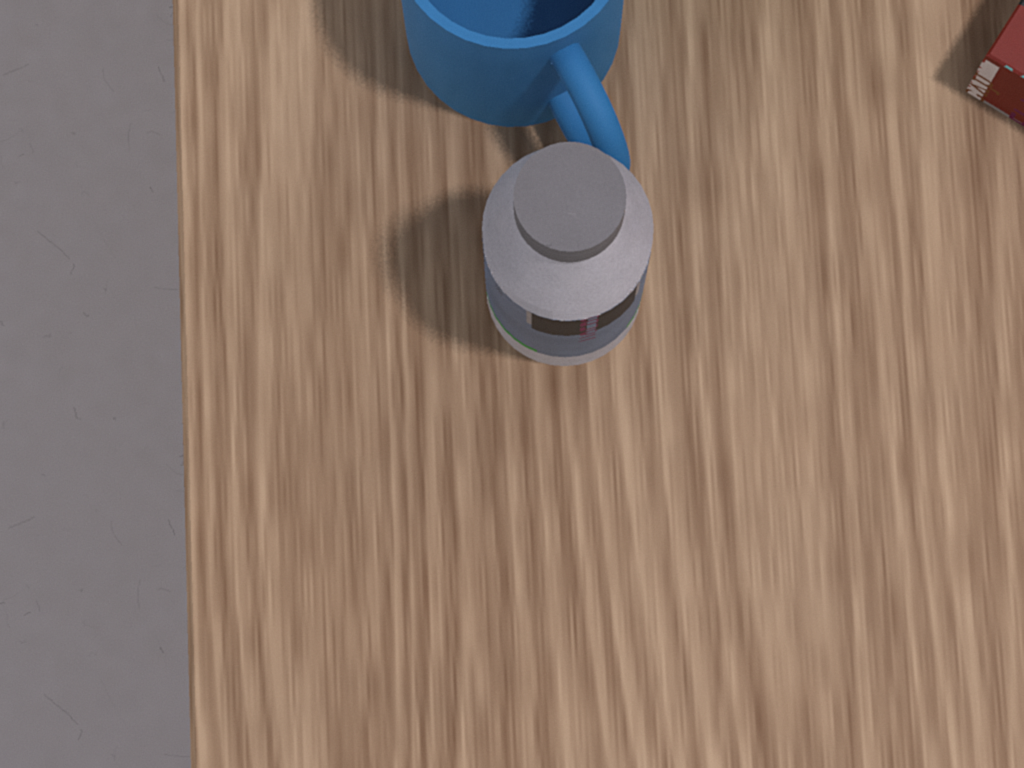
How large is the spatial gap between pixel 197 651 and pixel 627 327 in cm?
16.3

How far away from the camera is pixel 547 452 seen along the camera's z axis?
2.663ft

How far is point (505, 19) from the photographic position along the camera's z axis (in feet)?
2.73

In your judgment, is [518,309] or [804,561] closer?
[518,309]

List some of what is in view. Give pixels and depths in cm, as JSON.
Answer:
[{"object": "bottle", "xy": [566, 253], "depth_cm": 70.5}]

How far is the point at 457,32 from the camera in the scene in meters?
0.75

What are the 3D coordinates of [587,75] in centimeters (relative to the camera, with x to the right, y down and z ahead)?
(2.2, -8.8, 75.8)

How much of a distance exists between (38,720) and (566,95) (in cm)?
85.1

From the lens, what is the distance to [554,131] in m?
0.83

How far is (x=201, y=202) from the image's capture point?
2.711ft

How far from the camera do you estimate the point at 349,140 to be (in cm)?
83.0

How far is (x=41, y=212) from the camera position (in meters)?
1.61

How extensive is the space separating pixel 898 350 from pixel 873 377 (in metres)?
0.01

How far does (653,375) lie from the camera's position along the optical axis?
0.82 m

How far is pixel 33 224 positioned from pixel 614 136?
2.960ft

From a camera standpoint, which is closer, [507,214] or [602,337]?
[507,214]

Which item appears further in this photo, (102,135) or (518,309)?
(102,135)

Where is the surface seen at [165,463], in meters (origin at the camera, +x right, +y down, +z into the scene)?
(-0.206, 0.047, 1.580)
